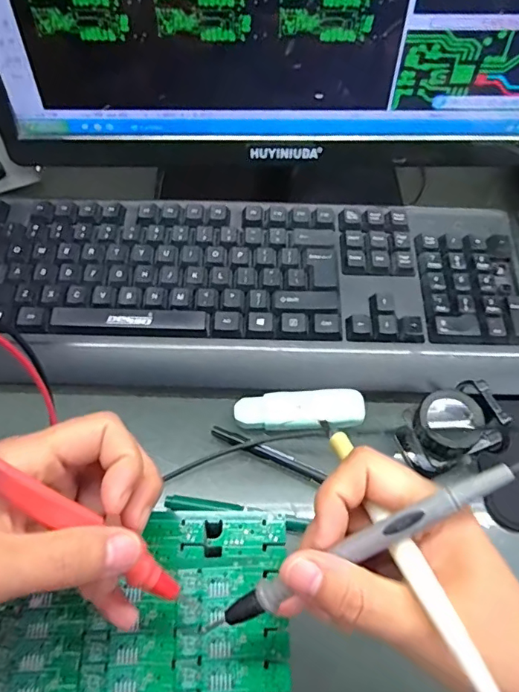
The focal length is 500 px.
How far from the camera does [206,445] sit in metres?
0.341

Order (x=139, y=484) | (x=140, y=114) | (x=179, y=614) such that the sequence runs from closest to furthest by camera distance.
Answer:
(x=139, y=484), (x=179, y=614), (x=140, y=114)

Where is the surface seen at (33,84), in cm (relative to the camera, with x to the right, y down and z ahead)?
(-16.4, -19.0, 36.1)

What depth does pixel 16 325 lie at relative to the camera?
35.7 cm

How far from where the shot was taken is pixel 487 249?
1.297 feet

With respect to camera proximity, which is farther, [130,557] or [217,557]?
[217,557]

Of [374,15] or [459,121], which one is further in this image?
[459,121]

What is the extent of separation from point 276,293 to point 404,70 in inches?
7.15

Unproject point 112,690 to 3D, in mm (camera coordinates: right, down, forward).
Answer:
(-67, 157, 225)

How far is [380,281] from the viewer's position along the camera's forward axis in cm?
38.0

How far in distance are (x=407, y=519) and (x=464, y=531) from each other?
2.5 centimetres

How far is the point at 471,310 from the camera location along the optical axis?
37.0cm

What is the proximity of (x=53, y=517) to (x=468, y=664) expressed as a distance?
163 millimetres

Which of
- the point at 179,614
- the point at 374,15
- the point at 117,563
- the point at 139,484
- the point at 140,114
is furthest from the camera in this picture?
the point at 140,114

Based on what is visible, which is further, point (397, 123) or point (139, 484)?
point (397, 123)

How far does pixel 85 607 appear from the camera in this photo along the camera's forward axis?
9.54 inches

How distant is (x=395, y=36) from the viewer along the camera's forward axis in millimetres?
337

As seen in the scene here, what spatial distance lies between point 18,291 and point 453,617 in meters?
0.341

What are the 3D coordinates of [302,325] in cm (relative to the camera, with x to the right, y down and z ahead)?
(3.1, -1.4, 36.0)

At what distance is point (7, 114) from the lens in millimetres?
377

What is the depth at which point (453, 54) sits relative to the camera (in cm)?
34.7

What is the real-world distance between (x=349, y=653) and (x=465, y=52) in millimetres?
390

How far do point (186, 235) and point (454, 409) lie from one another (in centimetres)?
23.4
